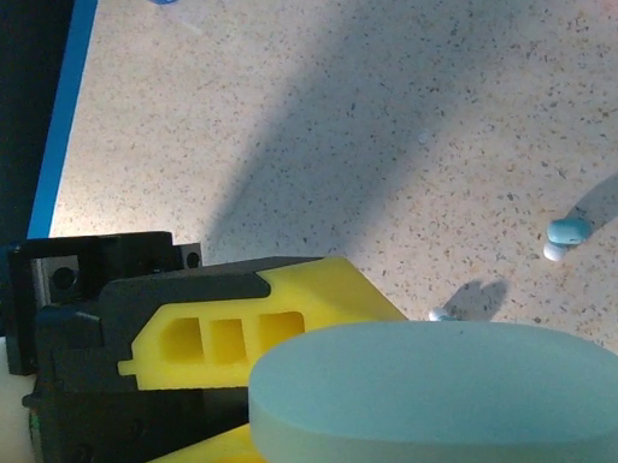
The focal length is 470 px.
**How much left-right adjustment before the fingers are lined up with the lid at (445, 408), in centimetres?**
0.9 centimetres to the right

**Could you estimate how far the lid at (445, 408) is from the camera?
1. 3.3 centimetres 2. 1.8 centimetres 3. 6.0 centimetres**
3.

